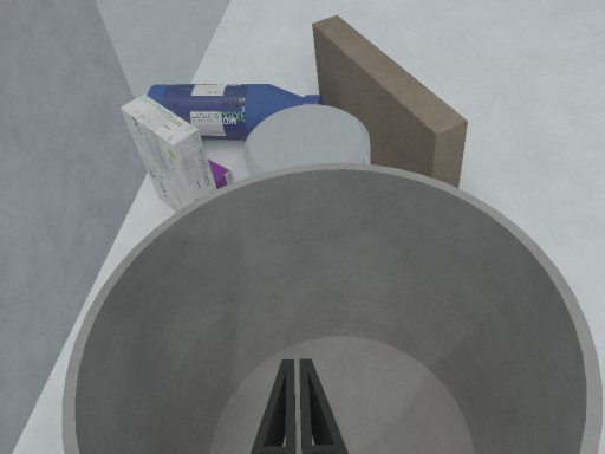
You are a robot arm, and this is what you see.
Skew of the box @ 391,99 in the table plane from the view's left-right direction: 64°
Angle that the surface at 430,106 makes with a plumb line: 90°
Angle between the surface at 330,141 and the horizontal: 0°
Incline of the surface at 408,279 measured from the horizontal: 79°
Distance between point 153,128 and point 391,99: 16.4 centimetres
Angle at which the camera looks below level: 47°
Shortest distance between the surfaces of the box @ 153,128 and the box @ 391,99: 12.9 centimetres
